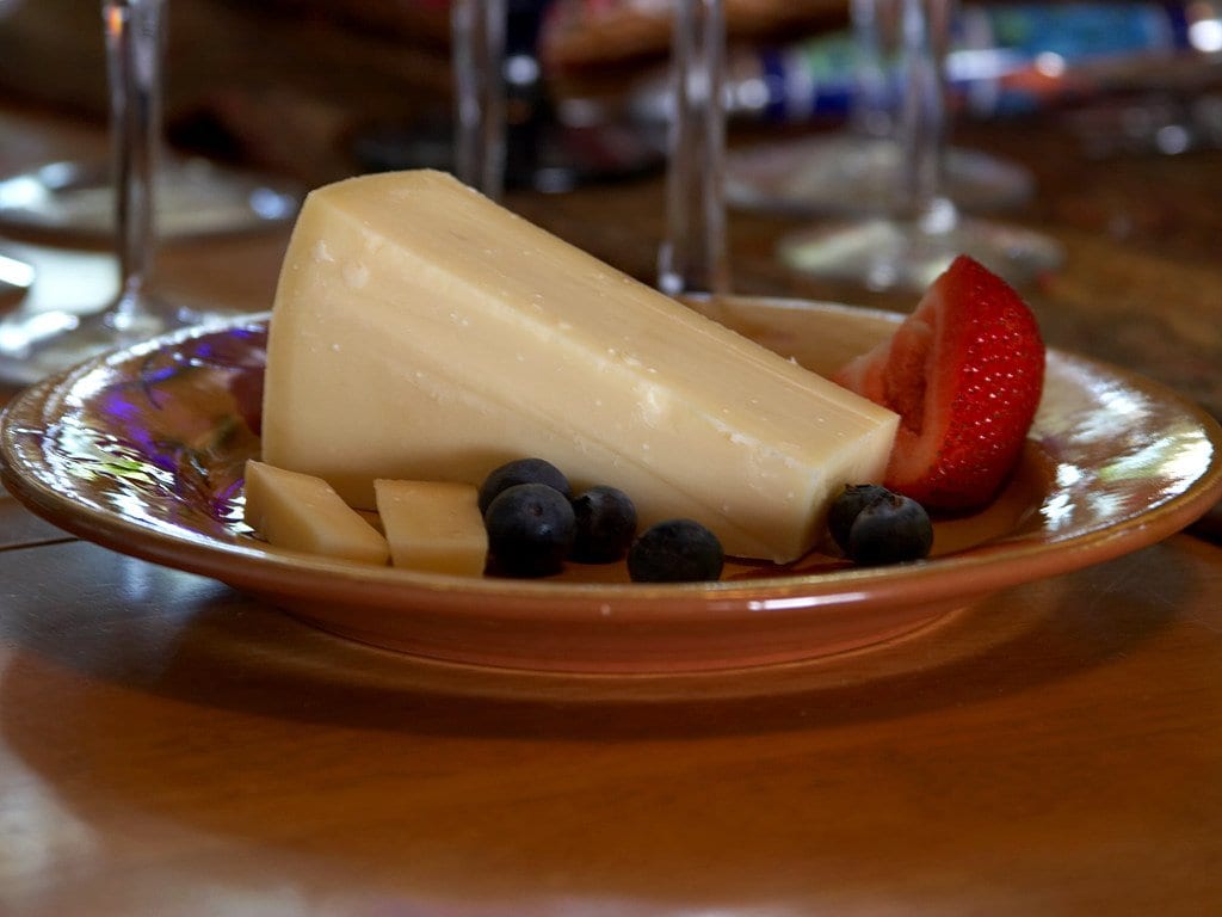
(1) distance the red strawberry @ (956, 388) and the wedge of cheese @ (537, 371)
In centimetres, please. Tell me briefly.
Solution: From the red strawberry @ (956, 388) to the wedge of cheese @ (537, 371) it is 6.8 centimetres.
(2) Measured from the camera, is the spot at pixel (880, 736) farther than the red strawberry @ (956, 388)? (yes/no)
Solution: no
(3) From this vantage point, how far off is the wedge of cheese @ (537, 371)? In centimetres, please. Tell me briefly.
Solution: The wedge of cheese @ (537, 371) lies at roughly 40.4 centimetres from the camera.
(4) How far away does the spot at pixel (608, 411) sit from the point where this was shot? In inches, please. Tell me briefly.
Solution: Looking through the camera, the spot at pixel (608, 411) is about 15.8 inches away.
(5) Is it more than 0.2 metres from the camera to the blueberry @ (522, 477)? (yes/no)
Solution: yes
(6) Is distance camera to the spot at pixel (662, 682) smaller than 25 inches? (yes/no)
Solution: yes
